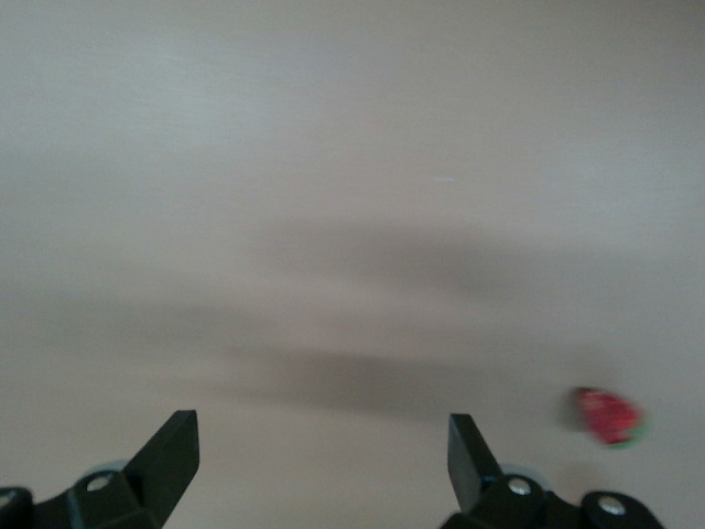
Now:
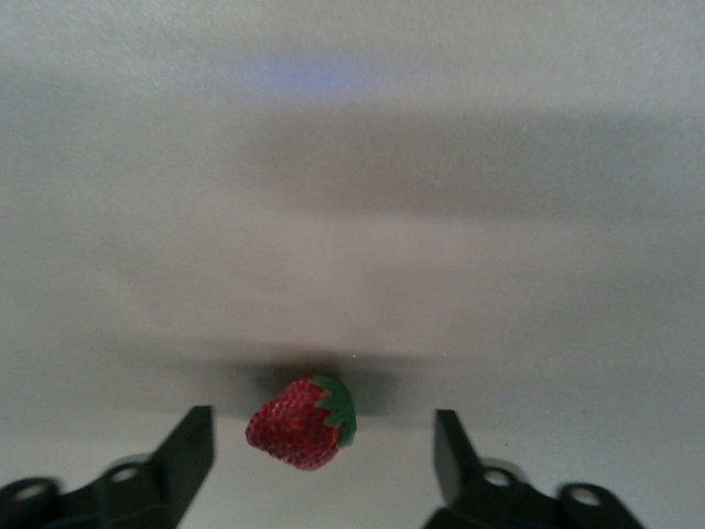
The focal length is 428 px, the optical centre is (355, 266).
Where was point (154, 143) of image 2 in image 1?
[569, 378]
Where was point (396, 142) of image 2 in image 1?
[682, 387]
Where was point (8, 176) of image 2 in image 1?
[488, 387]
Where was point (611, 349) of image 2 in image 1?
out of view
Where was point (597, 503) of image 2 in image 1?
on the gripper
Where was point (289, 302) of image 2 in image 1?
[607, 461]
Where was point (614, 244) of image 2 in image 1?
out of view
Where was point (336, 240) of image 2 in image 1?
[641, 431]
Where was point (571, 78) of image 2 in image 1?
out of view
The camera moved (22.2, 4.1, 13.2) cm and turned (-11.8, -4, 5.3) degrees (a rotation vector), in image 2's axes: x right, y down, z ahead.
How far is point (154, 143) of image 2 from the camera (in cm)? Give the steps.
Same point in image 1: (569, 378)
Lens distortion: small
Corrected for the turn = (569, 378) rotated by (11.8, 4, -5.3) degrees = (607, 268)
Parallax in x = 607 − 154 = 453 px
Pixels from centre = 607 − 355 = 252 px
Depth = (focal length × move right − pixels from centre × move ahead) / parallax = (428 × 22.2 − 252 × 13.2) / 453 = (9501.6 − 3326.4) / 453 = 6175.2 / 453 = 13.6 cm
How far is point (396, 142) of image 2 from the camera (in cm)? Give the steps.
Same point in image 1: (682, 387)
Lens distortion: small
Corrected for the turn = (682, 387) rotated by (11.8, 4, -5.3) degrees = (727, 268)
Parallax in x = 727 − 396 = 331 px
Pixels from centre = 727 − 355 = 372 px
Depth = (focal length × move right − pixels from centre × move ahead) / parallax = (428 × 22.2 − 372 × 13.2) / 331 = (9501.6 − 4910.4) / 331 = 4591.2 / 331 = 13.9 cm
